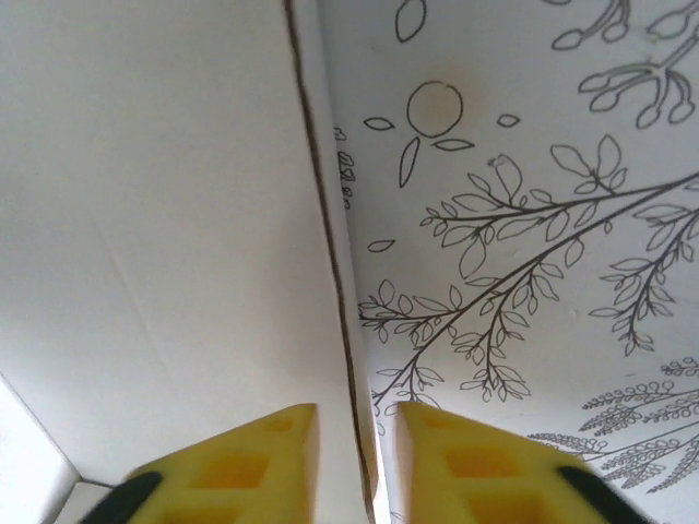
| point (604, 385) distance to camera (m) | 0.09 |
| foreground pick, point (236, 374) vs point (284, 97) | point (284, 97) |
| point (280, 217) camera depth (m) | 0.09 |
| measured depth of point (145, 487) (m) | 0.06 |
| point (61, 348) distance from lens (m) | 0.13 |
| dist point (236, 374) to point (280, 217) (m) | 0.05 |
